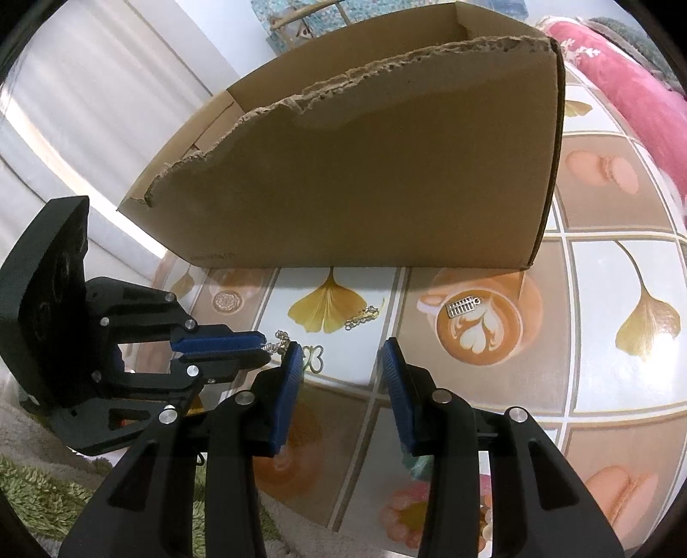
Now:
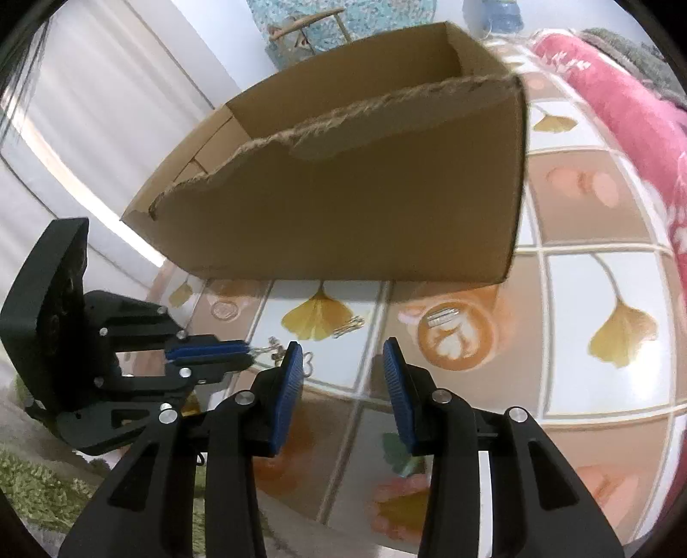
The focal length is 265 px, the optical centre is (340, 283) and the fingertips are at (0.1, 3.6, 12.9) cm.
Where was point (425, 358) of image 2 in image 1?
[446, 352]
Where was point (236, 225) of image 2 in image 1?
[237, 208]
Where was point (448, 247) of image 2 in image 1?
[474, 229]
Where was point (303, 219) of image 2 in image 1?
[312, 198]
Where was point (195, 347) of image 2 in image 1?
[205, 337]
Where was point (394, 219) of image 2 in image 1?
[415, 197]
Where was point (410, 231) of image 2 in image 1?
[433, 210]
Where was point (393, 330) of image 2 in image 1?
[411, 321]
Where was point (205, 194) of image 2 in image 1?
[203, 174]
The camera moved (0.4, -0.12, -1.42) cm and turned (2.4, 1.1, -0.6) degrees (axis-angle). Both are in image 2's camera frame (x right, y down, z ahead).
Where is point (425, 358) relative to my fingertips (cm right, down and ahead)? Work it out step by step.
Match in image 1: (446, 352)
Lens distortion: too large to triangulate
Depth by eye ≈ 13.2 cm
Right of the camera ≈ 4.5 cm
Down from the camera ≈ 4.0 cm
Offset = (right, down, depth) − fingertips = (4.5, 4.0, 13.2) − (0.1, 3.6, 12.9) = (4.4, 0.4, 0.3) cm
Between the fingers? maybe
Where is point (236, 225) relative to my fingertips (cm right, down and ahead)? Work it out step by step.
Match in image 1: (237, 208)
Lens distortion: small
Without the rotation = (237, 208) rotated by (-2.4, -1.1, 0.6) degrees = (233, 218)
Parallax in y = 218 − 225 = -7 px, too small to triangulate
Depth by eye ≈ 14.6 cm
Right of the camera ≈ -6.2 cm
Down from the camera ≈ -3.4 cm
Offset = (right, down, depth) − fingertips = (-6.2, -3.4, 14.6) − (0.1, 3.6, 12.9) = (-6.3, -7.0, 1.7) cm
Between the fingers? no
